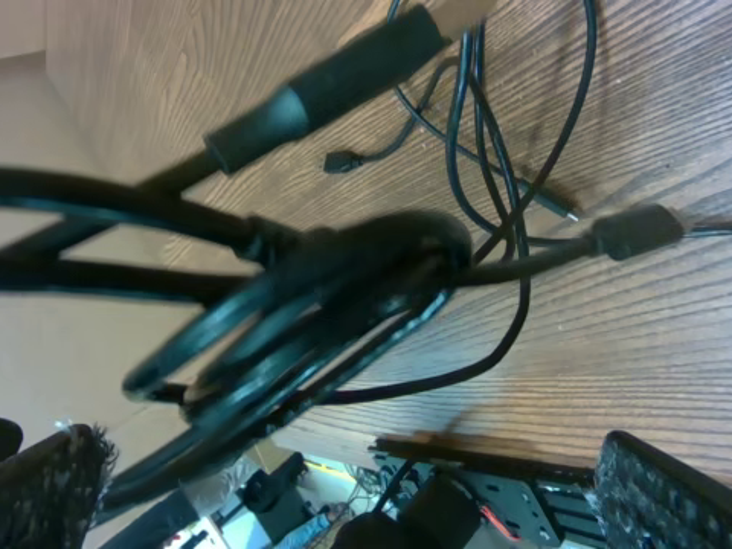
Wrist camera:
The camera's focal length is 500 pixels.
Q: Camera distance of the surface at x=80, y=511 in millimeters? Answer in a sentence.
A: The surface at x=80, y=511 lies at roughly 83 mm from the camera.
Q: For this image, determine the depth of the surface at x=490, y=148. Use millimeters. Answer in a sentence.
A: The depth of the surface at x=490, y=148 is 305 mm.
Q: Which lies at a shorter distance from the camera: the surface at x=702, y=218 or the surface at x=610, y=366? Answer in a sentence.
A: Of the two, the surface at x=702, y=218 and the surface at x=610, y=366, the one nearest the camera is the surface at x=702, y=218.
